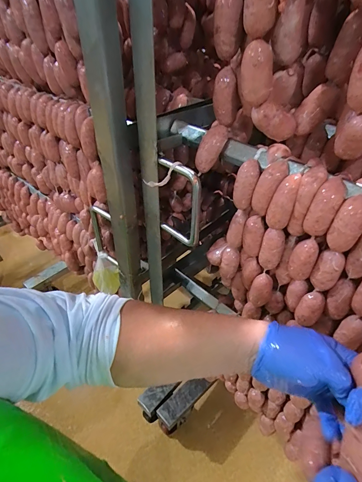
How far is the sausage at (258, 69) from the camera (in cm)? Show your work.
Edges: (257, 39), (255, 107)
Physical size ≈ 7.0 cm
Size in the image = √((257 − 255)² + (107 − 39)²) = 68 px
Focal length ≈ 290 px
Distance = focal length × physical size ÷ size in the image = 290 × 7.0 ÷ 68 = 29.9 cm
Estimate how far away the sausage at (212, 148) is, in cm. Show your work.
Edges: (222, 125), (198, 171)
Physical size ≈ 7.3 cm
Size in the image = √((222 − 198)² + (171 − 125)²) = 52 px
Distance = focal length × physical size ÷ size in the image = 290 × 7.3 ÷ 52 = 40.7 cm
